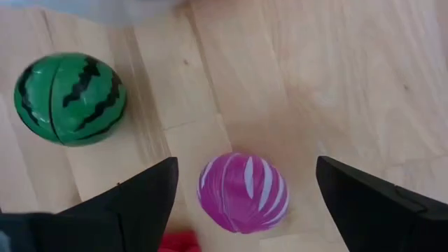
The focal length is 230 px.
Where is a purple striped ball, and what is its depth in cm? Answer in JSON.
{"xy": [242, 194], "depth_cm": 11.7}
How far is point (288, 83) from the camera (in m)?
0.152
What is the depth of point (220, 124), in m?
0.164
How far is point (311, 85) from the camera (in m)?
0.149
